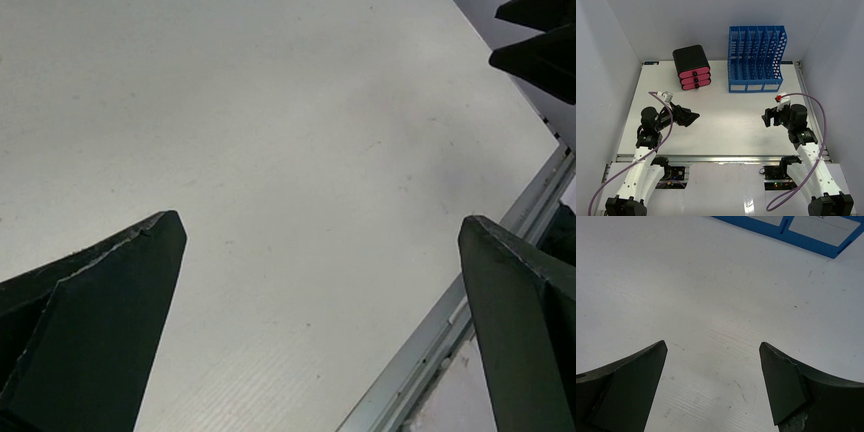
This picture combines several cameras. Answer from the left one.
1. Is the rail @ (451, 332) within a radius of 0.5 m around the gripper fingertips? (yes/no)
yes
